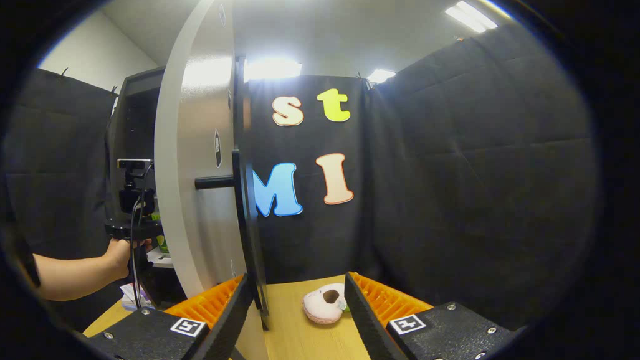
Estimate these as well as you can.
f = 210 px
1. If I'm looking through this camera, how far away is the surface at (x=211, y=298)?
0.092 metres
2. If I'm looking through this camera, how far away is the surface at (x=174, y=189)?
0.095 metres
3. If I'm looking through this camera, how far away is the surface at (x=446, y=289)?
0.666 metres
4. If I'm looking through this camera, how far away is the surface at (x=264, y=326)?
0.455 metres
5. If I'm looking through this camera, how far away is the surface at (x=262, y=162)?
0.935 metres
